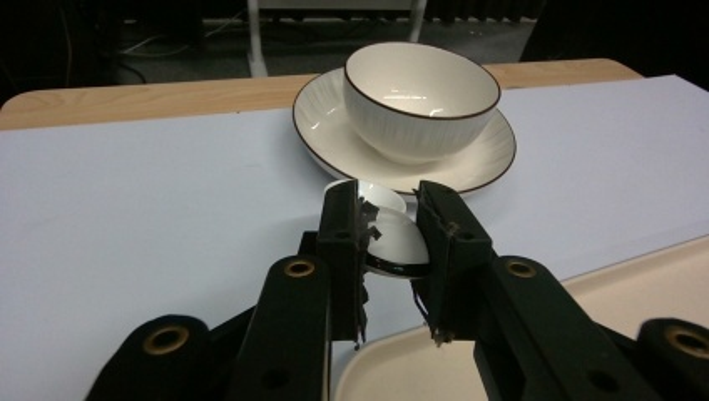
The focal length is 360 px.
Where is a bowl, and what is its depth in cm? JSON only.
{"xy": [422, 96], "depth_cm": 31.1}
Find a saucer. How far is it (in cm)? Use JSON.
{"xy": [340, 152], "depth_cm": 29.5}
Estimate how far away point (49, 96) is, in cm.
35.0
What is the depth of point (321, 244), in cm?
7.8
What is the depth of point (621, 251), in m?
0.265
